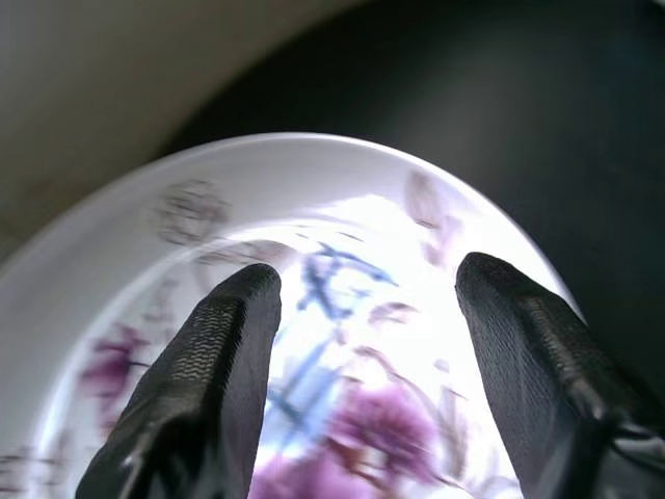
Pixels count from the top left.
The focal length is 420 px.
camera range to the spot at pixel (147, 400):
6 centimetres.
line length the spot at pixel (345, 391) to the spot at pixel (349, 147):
9 centimetres.
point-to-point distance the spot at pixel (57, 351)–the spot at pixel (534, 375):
17 centimetres.
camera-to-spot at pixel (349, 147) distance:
17 centimetres.
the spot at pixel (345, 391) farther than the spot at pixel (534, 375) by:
7 centimetres.
